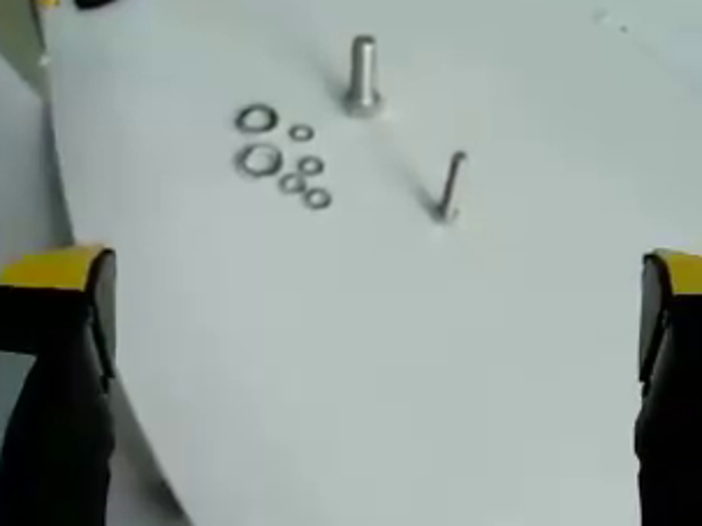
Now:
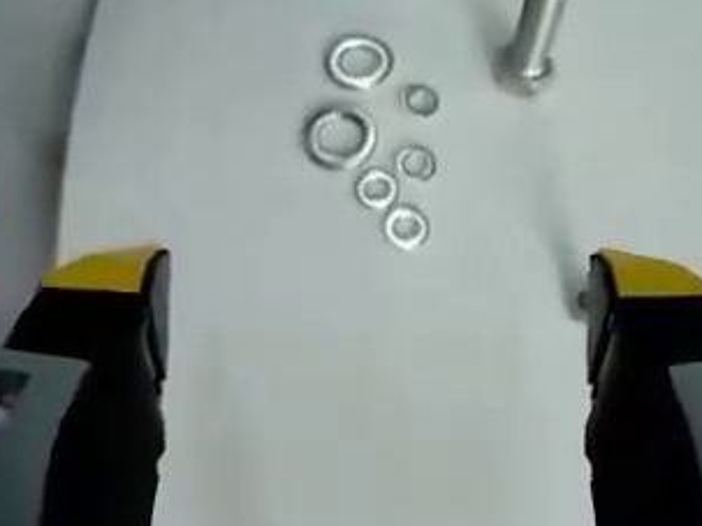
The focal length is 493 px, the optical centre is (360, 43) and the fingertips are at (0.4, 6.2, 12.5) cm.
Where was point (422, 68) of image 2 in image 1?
[297, 115]
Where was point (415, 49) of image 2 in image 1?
[289, 105]
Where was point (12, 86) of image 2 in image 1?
[10, 179]
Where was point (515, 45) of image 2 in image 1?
[353, 87]
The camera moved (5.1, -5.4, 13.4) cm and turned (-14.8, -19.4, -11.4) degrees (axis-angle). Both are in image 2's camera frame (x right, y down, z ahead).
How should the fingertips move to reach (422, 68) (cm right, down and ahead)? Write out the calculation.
Match in image 1: (297, 115)
Lens distortion: small
With the camera's turn undone = (297, 115) rotated by (14.8, 19.4, 11.4) degrees = (465, -10)
Parallax in y = -10 - 68 = -78 px
Pixels from centre = -10 - 43 = -53 px
Depth = (focal length * move down - pixels from centre * move ahead) / parallax = (493 * (-5.4) - (-53) * 13.4) / (-78) = (-2662.2 - (-710.2)) / (-78) = -1952 / (-78) = 25.0 cm
Right of the camera = (x - centre x) * depth / focal length = (422 - 360) * 25.0 / 493 = 3.1 cm
Down from the camera = (y - centre y) * depth / focal length = (68 - 43) * 25.0 / 493 = 1.3 cm
Offset = (right, down, depth) - fingertips = (3.1, 1.3, 25.0) - (0.4, 6.2, 12.5) = (2.7, -4.9, 12.5) cm
Is that point where the fingertips would close? no
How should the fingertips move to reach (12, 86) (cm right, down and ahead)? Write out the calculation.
Match in image 1: (10, 179)
Lens distortion: too large to triangulate
Depth ≈ 24.2 cm
Right of the camera ≈ -20.9 cm
Down from the camera ≈ 2.6 cm
Offset = (right, down, depth) - fingertips = (-20.9, 2.6, 24.2) - (0.4, 6.2, 12.5) = (-21.3, -3.6, 11.7) cm
Is that point where the fingertips would close? no
